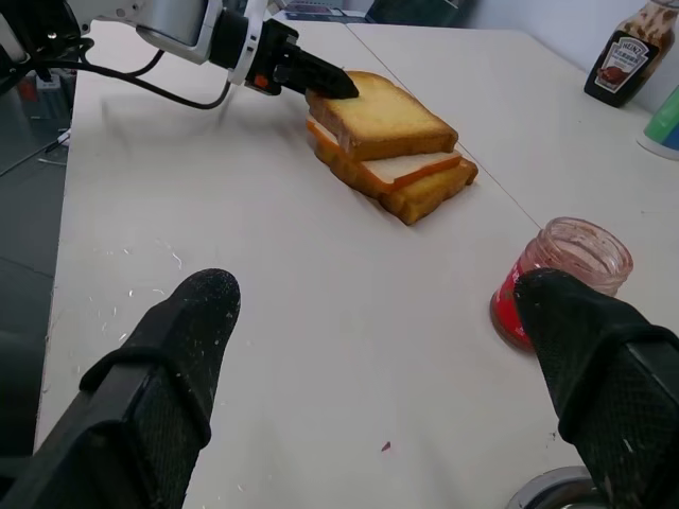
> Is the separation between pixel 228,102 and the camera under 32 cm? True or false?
false
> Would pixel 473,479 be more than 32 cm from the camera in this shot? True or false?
false
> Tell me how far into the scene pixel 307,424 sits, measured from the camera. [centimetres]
22.7 cm
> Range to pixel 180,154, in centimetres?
37.5 cm
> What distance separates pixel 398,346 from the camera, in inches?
10.7 in
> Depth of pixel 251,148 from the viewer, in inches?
15.7 in
